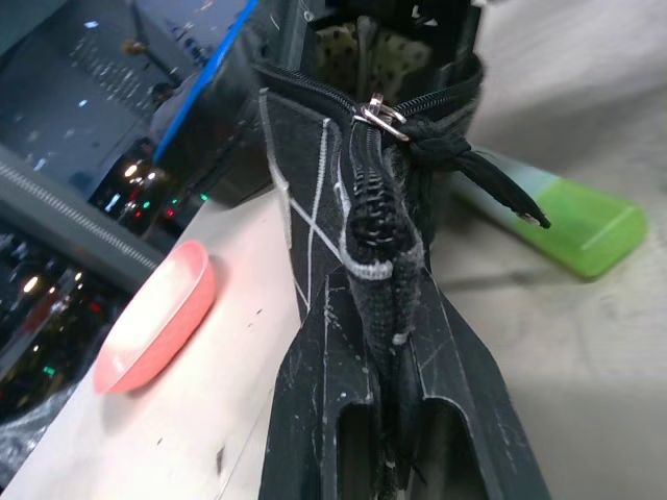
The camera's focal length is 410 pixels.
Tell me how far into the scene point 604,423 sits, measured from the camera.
0.106 m
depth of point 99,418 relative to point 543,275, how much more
0.223 m
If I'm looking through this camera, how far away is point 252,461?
0.195 m
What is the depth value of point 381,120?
0.081 m
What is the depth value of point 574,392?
0.116 m
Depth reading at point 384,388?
0.066 m
